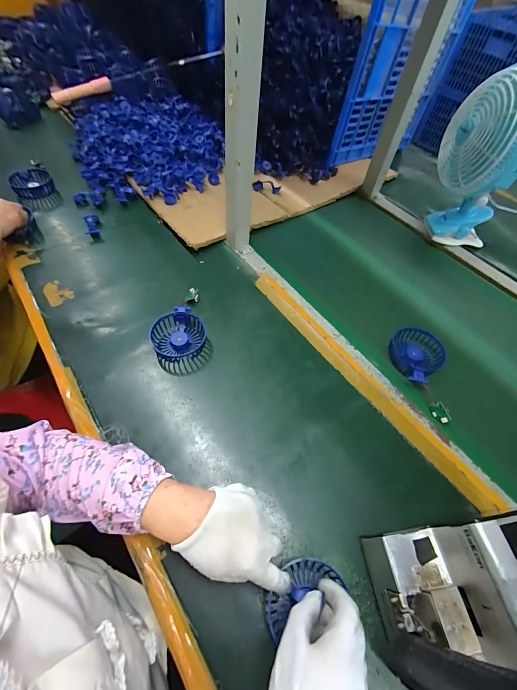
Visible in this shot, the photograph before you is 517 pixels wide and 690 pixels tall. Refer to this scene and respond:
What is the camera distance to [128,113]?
810mm

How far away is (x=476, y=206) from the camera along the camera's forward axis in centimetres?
66.9

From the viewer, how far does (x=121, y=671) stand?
9.27 inches

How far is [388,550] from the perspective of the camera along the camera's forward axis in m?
0.303

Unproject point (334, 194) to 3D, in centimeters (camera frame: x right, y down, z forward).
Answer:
(19.5, -38.3, 77.7)

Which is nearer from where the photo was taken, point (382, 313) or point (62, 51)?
point (382, 313)

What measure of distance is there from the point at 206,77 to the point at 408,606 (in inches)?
51.91

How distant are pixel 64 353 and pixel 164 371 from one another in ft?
0.534

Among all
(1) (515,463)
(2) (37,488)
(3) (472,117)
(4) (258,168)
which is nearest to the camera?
(2) (37,488)

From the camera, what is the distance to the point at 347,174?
0.824m

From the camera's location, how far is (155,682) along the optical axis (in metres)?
0.339

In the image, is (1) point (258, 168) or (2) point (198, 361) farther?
(1) point (258, 168)

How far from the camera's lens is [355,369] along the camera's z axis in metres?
0.506

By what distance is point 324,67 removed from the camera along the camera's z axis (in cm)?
83.0

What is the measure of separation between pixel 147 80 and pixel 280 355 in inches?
36.64

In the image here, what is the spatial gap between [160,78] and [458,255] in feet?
3.075

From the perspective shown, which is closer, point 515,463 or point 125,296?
point 515,463

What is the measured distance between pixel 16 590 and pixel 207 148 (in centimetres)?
89.4

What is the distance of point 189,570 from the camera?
0.349 m

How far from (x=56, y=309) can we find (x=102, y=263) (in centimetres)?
13.3

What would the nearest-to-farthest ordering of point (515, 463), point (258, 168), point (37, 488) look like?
point (37, 488) → point (515, 463) → point (258, 168)

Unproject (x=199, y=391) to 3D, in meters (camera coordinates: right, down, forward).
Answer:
(-0.092, 0.072, 0.474)

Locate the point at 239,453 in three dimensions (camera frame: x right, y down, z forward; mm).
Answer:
(-27, 150, 421)
